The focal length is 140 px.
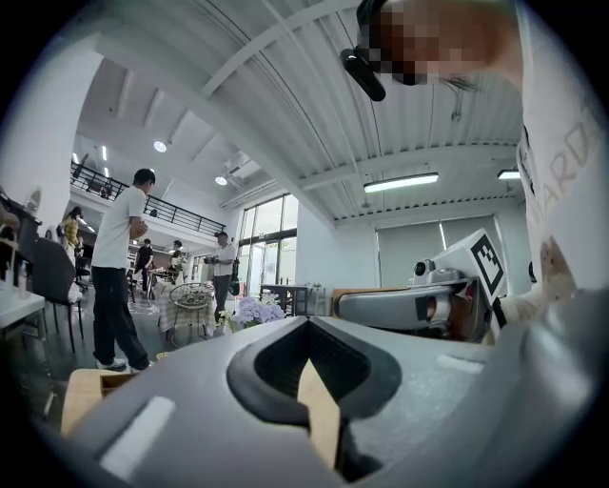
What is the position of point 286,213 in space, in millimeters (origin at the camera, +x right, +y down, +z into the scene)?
(-681, -1154, 5285)

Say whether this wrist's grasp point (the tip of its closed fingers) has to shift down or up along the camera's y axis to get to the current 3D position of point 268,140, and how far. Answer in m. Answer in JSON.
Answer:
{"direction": "up", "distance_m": 1.419}

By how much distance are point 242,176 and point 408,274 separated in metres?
6.728

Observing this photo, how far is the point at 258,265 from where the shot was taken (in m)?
5.345

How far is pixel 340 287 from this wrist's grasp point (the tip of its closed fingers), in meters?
3.765

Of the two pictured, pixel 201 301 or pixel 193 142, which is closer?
pixel 201 301

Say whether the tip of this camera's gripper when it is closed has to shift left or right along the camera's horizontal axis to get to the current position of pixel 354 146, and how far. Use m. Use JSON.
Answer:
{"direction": "right", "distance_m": 0.662}

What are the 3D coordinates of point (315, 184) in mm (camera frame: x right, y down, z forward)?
(169, -989, 2247)

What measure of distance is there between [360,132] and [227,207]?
23.039 ft

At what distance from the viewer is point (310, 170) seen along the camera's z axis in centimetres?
218.9

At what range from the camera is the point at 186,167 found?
4662 mm

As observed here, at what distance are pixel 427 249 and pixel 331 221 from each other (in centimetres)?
254.0

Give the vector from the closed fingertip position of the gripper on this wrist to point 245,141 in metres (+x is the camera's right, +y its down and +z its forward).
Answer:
(-0.701, -1.247, 1.273)

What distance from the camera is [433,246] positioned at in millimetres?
2820

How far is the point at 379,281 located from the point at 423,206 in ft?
7.227

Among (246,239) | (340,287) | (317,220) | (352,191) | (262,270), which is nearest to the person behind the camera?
(352,191)

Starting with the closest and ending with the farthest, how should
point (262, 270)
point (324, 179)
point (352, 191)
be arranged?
point (324, 179)
point (352, 191)
point (262, 270)

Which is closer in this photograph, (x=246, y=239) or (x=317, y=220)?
(x=317, y=220)

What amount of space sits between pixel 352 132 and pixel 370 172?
0.666 m

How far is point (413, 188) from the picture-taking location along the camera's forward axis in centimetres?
235.8

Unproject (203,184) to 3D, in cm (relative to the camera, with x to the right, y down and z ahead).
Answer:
(-464.0, -275.3, 547.6)

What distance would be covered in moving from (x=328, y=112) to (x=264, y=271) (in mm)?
4926

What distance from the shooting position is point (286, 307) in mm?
3010

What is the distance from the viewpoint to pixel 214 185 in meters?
5.889

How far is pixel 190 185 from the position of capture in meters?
5.188

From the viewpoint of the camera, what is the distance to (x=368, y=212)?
3488mm

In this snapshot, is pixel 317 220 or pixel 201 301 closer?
pixel 201 301
